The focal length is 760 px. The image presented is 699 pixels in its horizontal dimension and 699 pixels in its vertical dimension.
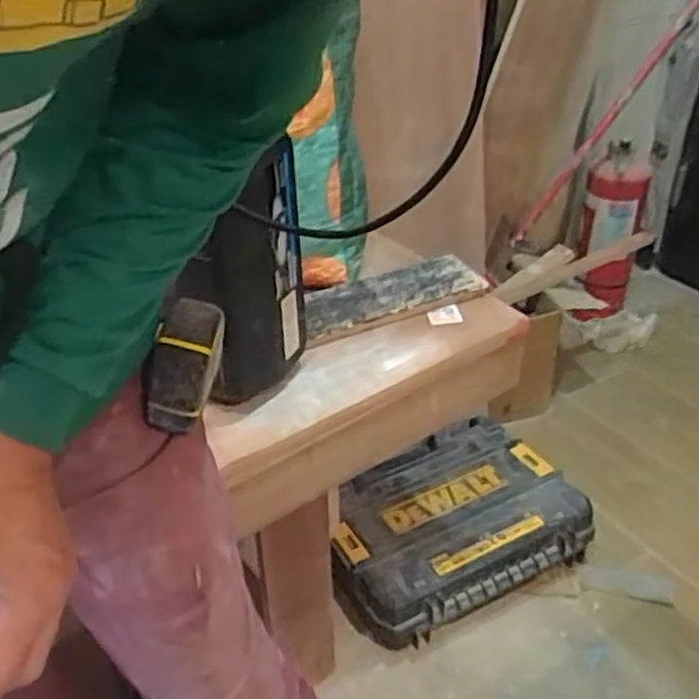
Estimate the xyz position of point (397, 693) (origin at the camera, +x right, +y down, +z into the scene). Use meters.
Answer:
(0.072, 0.521, 1.141)

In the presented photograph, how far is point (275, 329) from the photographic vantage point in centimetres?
81.1

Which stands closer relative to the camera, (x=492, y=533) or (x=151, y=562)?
(x=151, y=562)

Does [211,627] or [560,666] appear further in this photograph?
[560,666]

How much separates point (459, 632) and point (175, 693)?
762 mm

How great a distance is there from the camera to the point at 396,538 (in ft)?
3.987

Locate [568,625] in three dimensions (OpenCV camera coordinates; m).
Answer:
(0.349, 0.441, 1.225)

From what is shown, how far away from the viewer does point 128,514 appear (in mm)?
493

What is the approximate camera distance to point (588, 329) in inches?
73.54

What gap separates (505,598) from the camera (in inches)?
49.16

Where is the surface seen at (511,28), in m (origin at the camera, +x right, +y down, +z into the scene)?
(0.295, -0.584, 1.421)

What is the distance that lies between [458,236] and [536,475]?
1.448 ft

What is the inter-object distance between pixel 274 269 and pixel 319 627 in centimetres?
55.5

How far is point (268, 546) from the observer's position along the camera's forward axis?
92.9cm

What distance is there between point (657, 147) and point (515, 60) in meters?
0.638

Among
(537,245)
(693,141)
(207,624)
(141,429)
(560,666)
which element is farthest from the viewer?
(693,141)

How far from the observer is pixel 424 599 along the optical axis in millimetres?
1151

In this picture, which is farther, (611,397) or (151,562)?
(611,397)

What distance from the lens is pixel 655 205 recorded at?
195.7 cm

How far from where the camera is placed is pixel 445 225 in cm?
126.1

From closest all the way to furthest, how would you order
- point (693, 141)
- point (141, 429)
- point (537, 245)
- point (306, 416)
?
point (141, 429) → point (306, 416) → point (537, 245) → point (693, 141)

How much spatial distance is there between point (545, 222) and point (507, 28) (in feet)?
1.524

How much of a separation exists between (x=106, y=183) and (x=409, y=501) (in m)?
1.013
